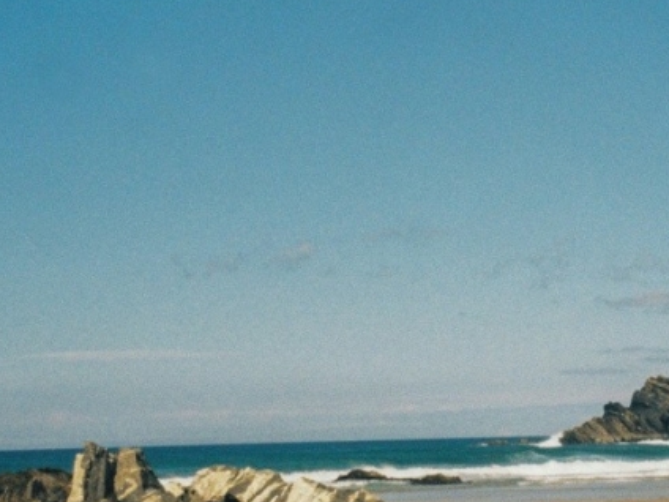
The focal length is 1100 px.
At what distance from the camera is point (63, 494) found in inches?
502

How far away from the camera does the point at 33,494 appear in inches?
536

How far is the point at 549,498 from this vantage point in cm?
3282

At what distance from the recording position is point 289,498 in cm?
860

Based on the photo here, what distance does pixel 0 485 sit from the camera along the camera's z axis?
17124mm

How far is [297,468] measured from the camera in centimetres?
7839

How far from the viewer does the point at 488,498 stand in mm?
34153

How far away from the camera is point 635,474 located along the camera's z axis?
155 feet

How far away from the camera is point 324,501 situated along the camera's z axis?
848 centimetres
